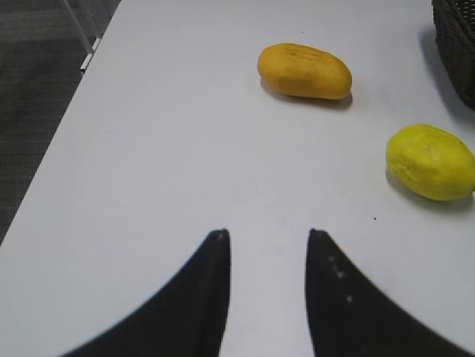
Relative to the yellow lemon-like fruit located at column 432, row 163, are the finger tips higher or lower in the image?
Lower.

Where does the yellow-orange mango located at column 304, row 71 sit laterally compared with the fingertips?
4.4 centimeters right.

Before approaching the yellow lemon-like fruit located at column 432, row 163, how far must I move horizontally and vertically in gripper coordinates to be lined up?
13.9 centimeters right, 5.1 centimeters down.

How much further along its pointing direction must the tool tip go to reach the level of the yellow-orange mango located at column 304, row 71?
~32.6 centimeters.

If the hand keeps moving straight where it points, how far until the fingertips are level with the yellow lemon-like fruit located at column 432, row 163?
~20.6 centimeters.

